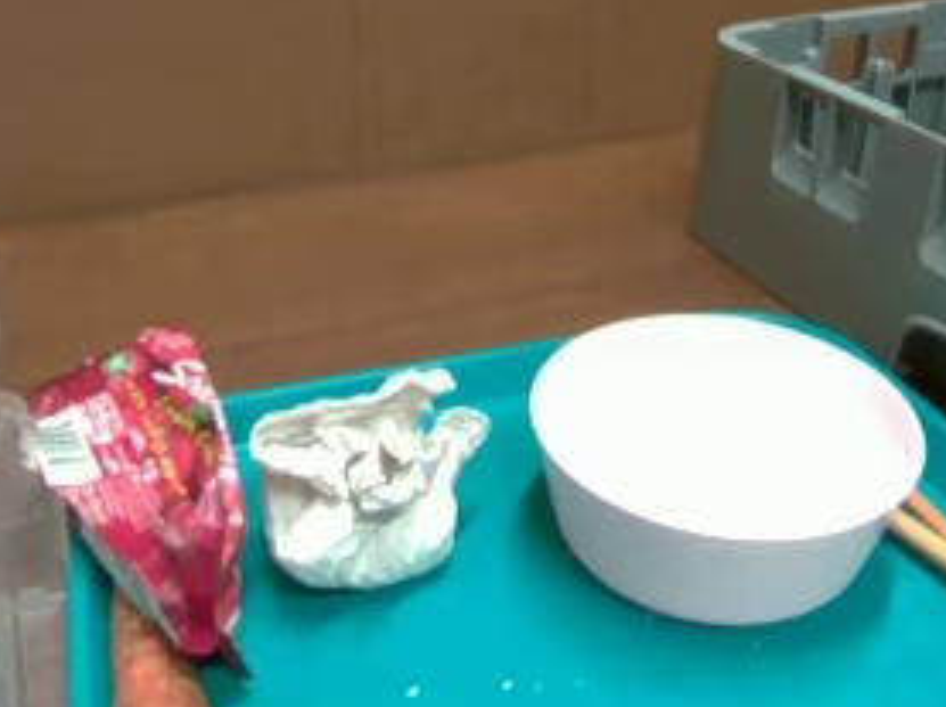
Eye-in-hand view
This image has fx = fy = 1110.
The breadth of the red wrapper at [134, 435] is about 4.7 cm.
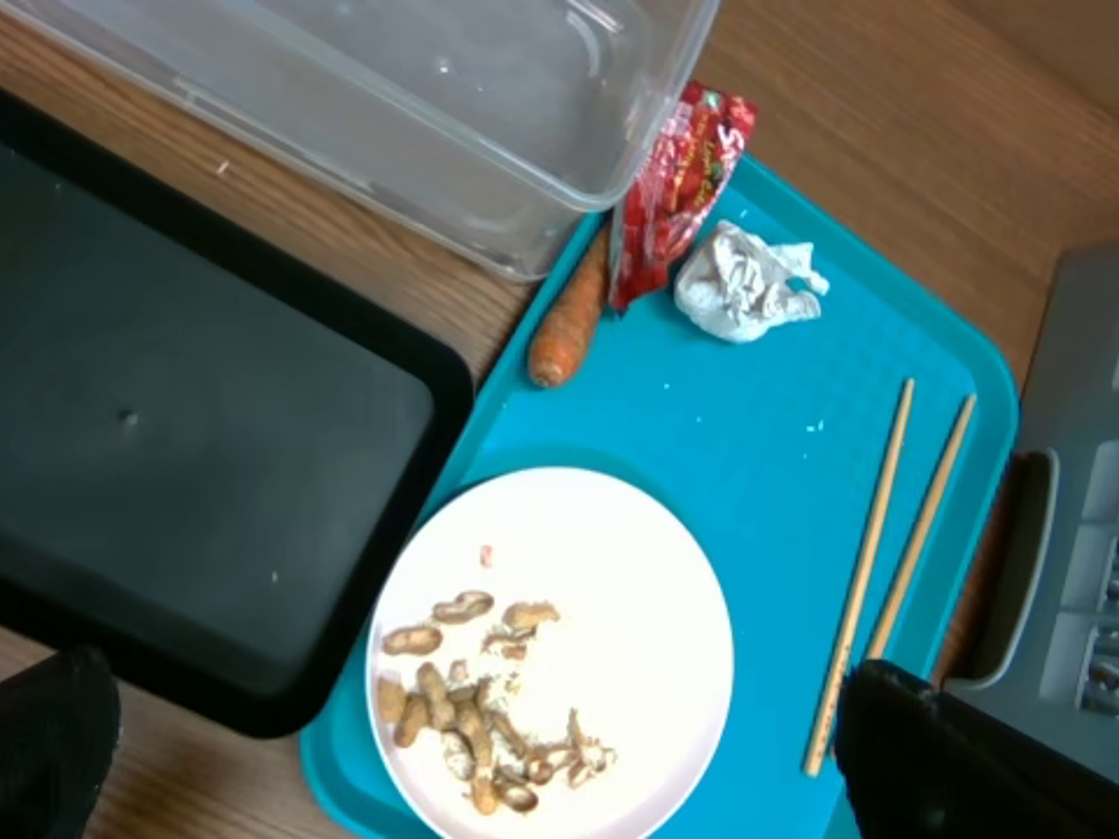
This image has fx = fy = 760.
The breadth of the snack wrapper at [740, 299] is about 5.4 cm.
